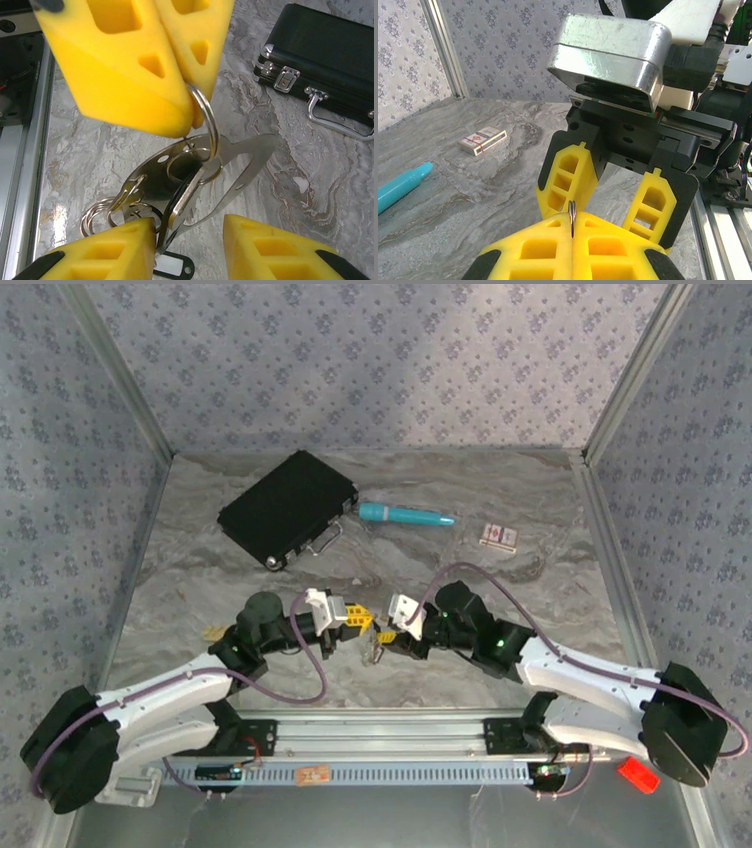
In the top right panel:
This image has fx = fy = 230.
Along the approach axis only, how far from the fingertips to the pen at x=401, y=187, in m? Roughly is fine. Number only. 0.23
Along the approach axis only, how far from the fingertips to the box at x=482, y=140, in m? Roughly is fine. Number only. 0.37
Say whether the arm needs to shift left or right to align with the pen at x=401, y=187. left
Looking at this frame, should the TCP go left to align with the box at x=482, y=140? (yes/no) Yes
